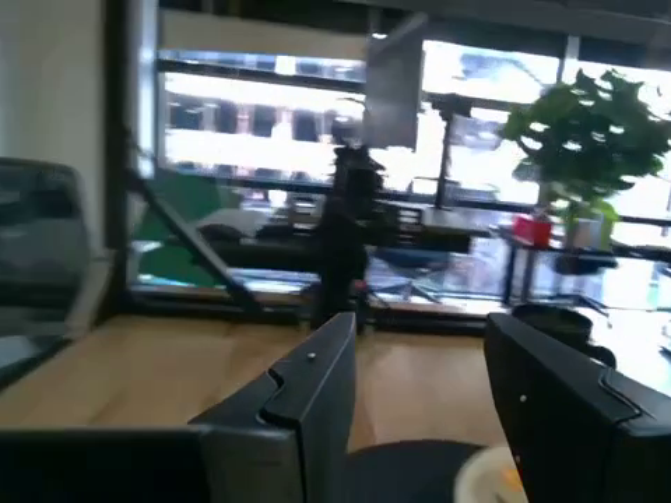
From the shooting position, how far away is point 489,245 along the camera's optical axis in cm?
313.9

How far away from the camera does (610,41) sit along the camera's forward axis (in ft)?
10.422

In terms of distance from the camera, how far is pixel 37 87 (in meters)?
2.431

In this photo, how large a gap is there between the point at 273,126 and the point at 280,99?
197 millimetres

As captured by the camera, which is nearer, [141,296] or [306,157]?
[141,296]

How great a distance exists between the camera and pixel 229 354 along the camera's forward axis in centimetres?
66.2

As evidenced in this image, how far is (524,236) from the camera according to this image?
251.2cm

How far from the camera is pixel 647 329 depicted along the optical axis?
319.3 centimetres

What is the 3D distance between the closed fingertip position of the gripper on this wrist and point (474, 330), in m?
0.742

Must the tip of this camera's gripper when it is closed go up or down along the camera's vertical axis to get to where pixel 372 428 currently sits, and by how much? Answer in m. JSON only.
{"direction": "down", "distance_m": 0.175}

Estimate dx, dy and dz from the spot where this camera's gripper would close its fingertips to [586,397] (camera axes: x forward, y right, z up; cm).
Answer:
(-4.6, 1.4, -0.2)

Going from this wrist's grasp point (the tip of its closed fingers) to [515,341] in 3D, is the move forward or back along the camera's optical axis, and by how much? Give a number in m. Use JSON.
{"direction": "back", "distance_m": 0.023}

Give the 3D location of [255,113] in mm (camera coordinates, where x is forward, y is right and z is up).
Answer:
(3397, -574, 1007)

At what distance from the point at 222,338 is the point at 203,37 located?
125.03 inches

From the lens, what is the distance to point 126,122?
72.0 cm

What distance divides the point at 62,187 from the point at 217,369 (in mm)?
490

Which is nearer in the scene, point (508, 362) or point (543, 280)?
point (508, 362)

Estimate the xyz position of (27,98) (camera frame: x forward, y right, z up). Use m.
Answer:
(2.429, -1.530, 0.766)

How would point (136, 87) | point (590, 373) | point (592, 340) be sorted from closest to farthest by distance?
point (590, 373)
point (592, 340)
point (136, 87)

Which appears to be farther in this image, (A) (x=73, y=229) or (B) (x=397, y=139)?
(B) (x=397, y=139)

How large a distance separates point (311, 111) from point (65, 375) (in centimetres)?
303.1

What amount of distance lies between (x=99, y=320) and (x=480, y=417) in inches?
23.27

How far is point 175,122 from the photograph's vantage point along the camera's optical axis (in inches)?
135.66

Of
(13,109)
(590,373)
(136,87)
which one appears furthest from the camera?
(13,109)

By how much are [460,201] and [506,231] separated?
0.649 meters

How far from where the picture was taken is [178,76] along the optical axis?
3381mm

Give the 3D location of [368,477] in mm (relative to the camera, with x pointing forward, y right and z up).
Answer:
(415, 31, -208)
